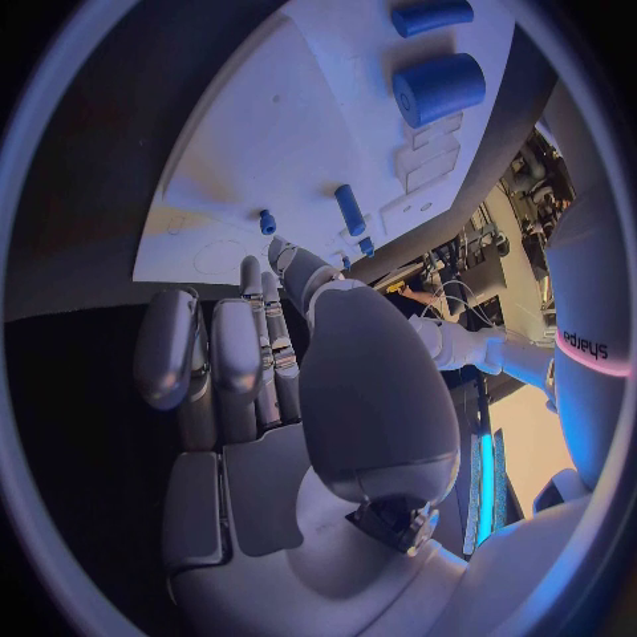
<question>What is the depth value of pixel (297, 151)?</question>
<answer>11.4 cm.</answer>
<question>how far between pixel (358, 133) and pixel (297, 151)</question>
<answer>5.2 cm.</answer>
<question>For this image, is the camera closer to pixel (339, 211) or not, when compared with pixel (199, 260)? Reply YES or NO.</question>
<answer>NO.</answer>
<question>From this vantage point, how far off is pixel (182, 191)?</question>
<answer>9.5 cm.</answer>
<question>Camera-to-pixel (358, 133) range?</question>
<answer>11.2 cm.</answer>
<question>For my depth test, please say which of pixel (331, 183) and pixel (325, 203) is the farther object.</question>
<answer>Pixel (325, 203).</answer>
